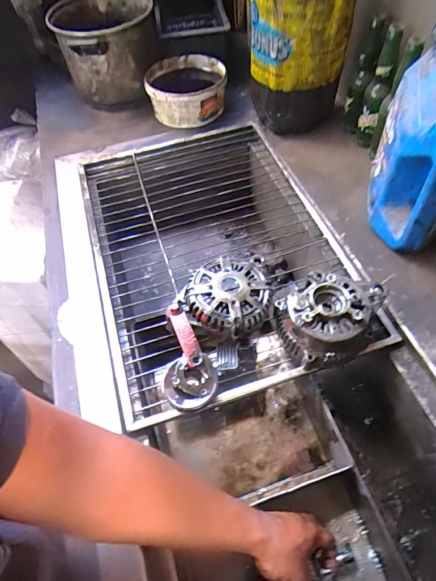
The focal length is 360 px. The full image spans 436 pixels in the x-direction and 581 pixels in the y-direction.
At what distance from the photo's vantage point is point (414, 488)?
0.592 meters

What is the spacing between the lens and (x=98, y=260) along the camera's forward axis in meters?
0.662

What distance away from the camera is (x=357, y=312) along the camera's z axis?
48.1cm

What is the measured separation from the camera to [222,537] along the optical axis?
0.401 m

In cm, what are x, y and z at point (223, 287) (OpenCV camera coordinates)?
(0.9, -0.5, 54.2)

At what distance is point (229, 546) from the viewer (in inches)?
16.02

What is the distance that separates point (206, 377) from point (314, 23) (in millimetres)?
623

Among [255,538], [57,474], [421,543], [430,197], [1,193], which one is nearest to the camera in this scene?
[57,474]

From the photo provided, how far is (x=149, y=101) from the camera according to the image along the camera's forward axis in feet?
2.764

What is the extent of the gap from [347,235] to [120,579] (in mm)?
595

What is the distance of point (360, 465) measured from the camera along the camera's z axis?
0.630 meters

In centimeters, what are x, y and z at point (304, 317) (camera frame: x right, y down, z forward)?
(11.7, 3.6, 48.6)

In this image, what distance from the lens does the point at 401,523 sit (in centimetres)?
57.5

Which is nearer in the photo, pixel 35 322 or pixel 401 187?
pixel 401 187

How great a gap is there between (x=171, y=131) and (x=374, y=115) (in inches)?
17.25

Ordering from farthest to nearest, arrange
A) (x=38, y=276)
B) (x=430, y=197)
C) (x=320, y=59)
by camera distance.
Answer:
(x=38, y=276), (x=320, y=59), (x=430, y=197)

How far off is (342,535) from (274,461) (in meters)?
0.142

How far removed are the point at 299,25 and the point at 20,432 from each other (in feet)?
2.368

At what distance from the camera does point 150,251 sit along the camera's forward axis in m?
0.666

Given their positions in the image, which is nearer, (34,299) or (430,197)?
(430,197)

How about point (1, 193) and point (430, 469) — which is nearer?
point (430, 469)

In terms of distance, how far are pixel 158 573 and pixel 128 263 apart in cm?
45.5

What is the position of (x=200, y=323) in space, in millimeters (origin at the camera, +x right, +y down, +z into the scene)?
(-27, 48, 535)
